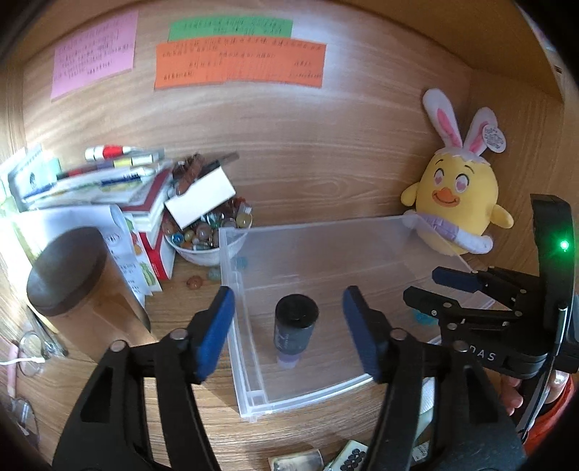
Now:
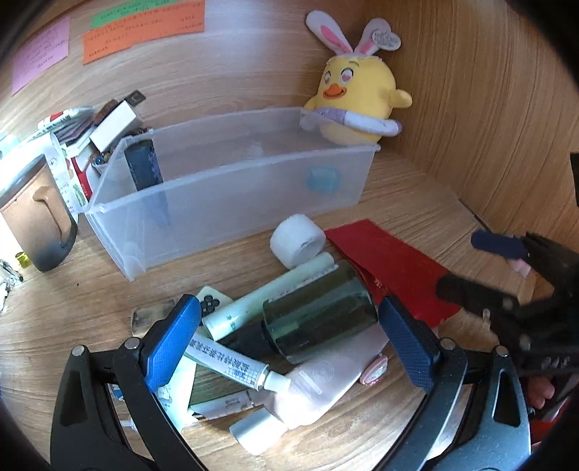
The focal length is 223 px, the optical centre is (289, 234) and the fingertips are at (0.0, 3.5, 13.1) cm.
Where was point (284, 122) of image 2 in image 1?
[400, 231]
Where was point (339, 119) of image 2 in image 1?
[450, 237]
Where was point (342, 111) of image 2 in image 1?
[454, 228]
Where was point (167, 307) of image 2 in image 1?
[313, 458]
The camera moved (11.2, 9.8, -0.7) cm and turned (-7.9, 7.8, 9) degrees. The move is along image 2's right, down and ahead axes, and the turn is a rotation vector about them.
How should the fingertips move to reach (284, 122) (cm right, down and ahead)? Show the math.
In image 1: (400, 231)
Lens distortion: too large to triangulate
Depth by eye: about 29.3 cm
Right of the camera: about -0.7 cm
Down from the camera: about -16.1 cm
Offset = (right, down, depth) - fingertips = (-0.7, -16.1, 29.3) - (0.0, 3.5, 13.1) = (-0.7, -19.6, 16.2) cm
Between the fingers? no
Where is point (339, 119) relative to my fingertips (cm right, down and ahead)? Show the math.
In image 1: (450, 237)
Lens distortion: too large to triangulate
Depth by eye: about 28.3 cm
Right of the camera: about 7.1 cm
Down from the camera: about -16.4 cm
Offset = (right, down, depth) - fingertips = (7.1, -16.4, 28.3) - (0.0, 3.5, 13.1) = (7.1, -19.9, 15.2) cm
Between the fingers? no
